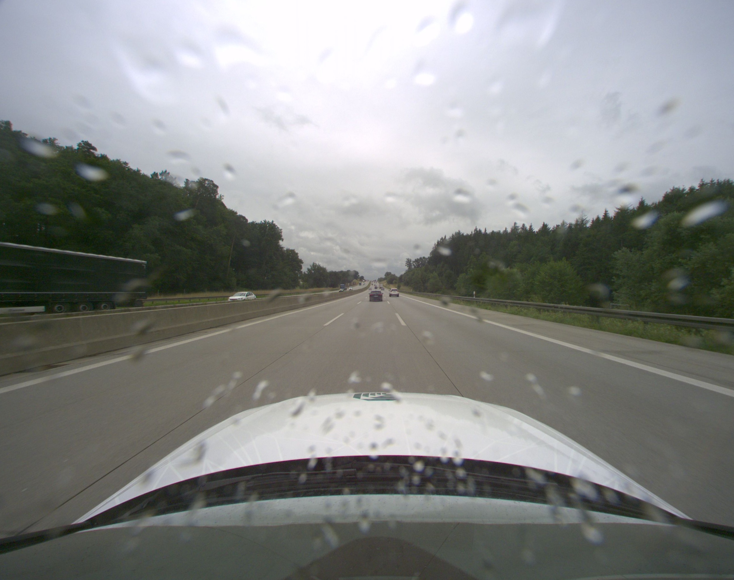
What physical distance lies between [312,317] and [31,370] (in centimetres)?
1053

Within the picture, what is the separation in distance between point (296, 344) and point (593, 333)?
9.59 meters

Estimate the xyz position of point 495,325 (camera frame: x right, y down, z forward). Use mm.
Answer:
(5124, 1528, 11398)

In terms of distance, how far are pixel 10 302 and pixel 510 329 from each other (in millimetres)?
24241

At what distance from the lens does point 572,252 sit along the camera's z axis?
236ft

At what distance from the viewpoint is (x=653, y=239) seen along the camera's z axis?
96.6 ft

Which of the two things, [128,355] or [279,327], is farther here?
[279,327]

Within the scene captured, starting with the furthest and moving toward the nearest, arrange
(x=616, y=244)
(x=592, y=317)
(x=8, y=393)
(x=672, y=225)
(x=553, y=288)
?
(x=616, y=244), (x=553, y=288), (x=672, y=225), (x=592, y=317), (x=8, y=393)

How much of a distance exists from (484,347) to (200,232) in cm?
7623

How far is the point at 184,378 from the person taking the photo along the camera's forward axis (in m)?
4.89

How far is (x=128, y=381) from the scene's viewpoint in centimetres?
475

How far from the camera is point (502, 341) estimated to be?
7.81 metres

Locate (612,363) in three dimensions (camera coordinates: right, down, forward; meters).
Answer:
(4.79, 1.48, 5.48)

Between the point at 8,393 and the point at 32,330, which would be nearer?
the point at 8,393

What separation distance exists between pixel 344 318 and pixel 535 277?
43.0 m

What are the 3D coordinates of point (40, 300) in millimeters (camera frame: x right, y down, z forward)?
(-18394, 662, 15221)

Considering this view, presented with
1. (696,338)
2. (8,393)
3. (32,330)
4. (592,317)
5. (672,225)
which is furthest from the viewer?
(672,225)

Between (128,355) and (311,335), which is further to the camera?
(311,335)

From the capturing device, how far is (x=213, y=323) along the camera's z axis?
12179 millimetres

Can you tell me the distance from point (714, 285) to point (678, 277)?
129 inches

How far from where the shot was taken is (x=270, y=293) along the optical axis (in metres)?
72.0

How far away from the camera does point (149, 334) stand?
8.78m

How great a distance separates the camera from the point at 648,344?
727 cm
